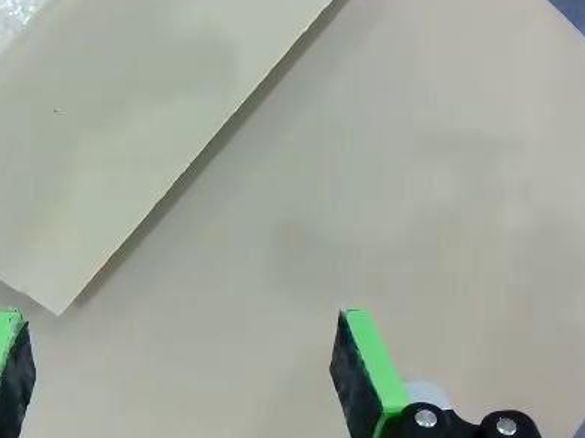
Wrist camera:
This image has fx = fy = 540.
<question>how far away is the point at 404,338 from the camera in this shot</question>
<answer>about 365 mm</answer>
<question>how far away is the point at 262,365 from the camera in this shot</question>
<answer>about 348 mm</answer>
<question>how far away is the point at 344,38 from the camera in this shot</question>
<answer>about 373 mm</answer>
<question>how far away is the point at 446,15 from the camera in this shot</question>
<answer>about 389 mm</answer>
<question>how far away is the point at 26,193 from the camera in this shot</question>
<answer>about 271 mm</answer>
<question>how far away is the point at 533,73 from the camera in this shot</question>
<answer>about 400 mm</answer>
